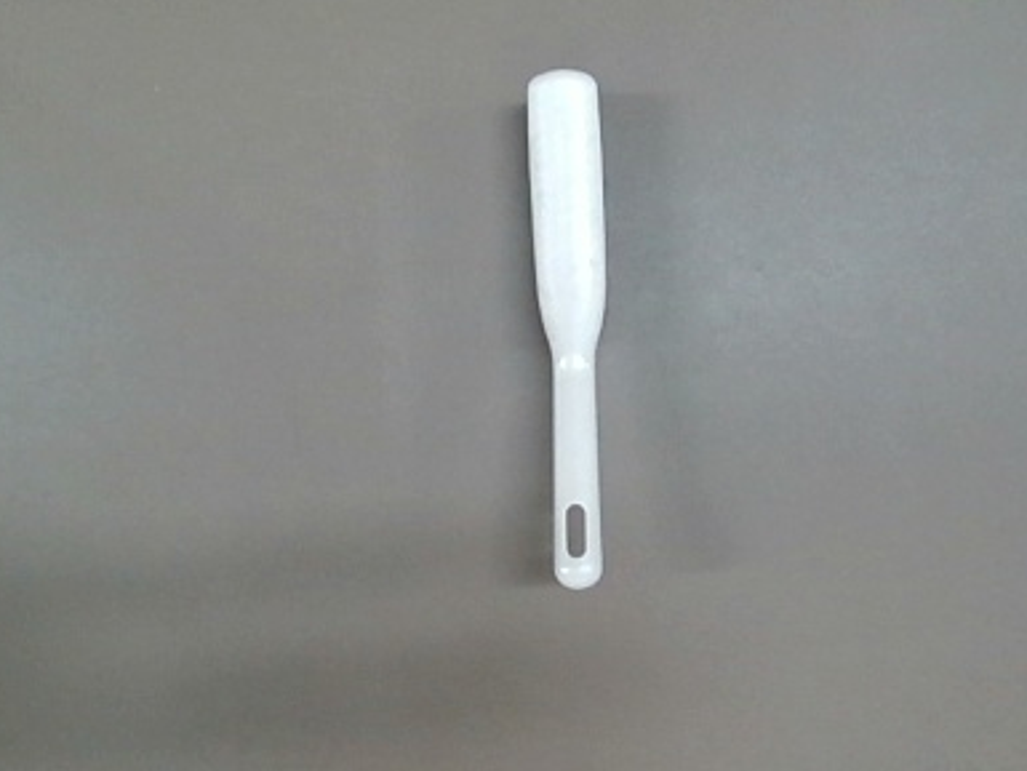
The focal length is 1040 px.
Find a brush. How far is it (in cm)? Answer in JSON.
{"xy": [569, 318], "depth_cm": 55.7}
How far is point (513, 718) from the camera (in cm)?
62.8
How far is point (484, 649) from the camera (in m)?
0.624
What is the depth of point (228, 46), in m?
0.595
